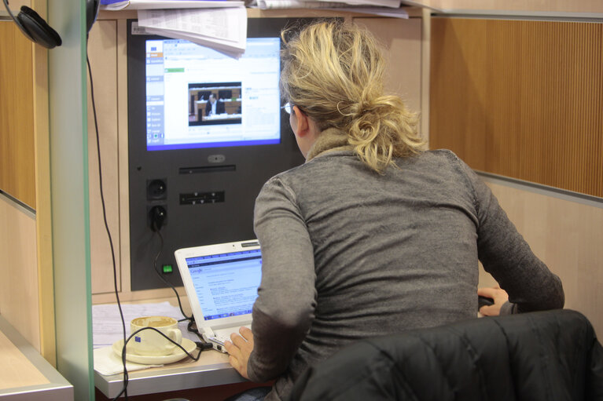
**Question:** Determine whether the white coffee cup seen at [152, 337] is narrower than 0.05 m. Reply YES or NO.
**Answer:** NO

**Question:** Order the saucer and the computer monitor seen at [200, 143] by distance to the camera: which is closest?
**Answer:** saucer

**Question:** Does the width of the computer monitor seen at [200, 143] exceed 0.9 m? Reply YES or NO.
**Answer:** NO

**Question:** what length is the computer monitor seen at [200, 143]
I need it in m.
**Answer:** 0.63

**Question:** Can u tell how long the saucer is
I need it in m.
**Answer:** 0.15

